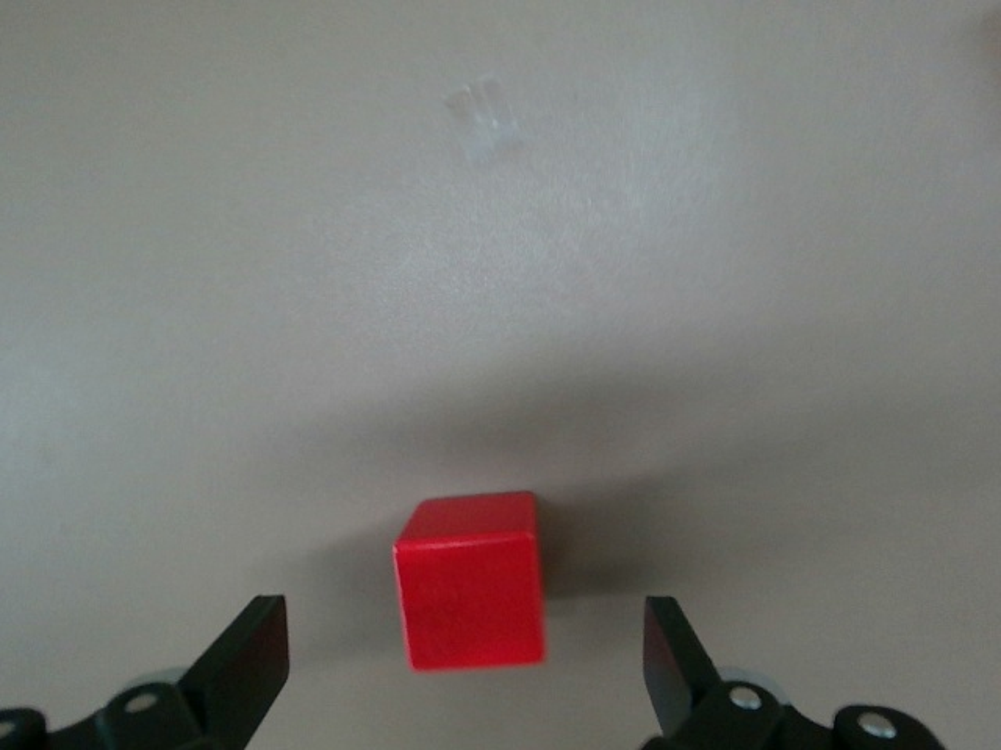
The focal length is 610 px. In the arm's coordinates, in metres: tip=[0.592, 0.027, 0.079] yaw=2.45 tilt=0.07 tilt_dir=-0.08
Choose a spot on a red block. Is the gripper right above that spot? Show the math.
Red block: pixel (466, 550)
Going straight down, the gripper lands at: (482, 549)
Error right in the picture ≈ -0.005 m
Error up in the picture ≈ 0.000 m
Picture right, in the arm's axes = (cos(yaw), sin(yaw)) = (cos(2.45), sin(2.45)) = (-0.770, 0.638)
Picture up, in the arm's axes = (-sin(yaw), cos(yaw)) = (-0.638, -0.770)
Move = error right * picture right + error up * picture up = -0.005 * (-0.770, 0.638) + 0.000 * (-0.638, -0.770) = (0.004, -0.003) m
Target = tip + move = (0.592, 0.027) + (0.004, -0.003) = (0.596, 0.024) m
Length of the move = sqrt(0.004^2 + (-0.003)^2) = 0.005 m
Lined up (within 0.02 m)? 0.005 < 0.02, so yes
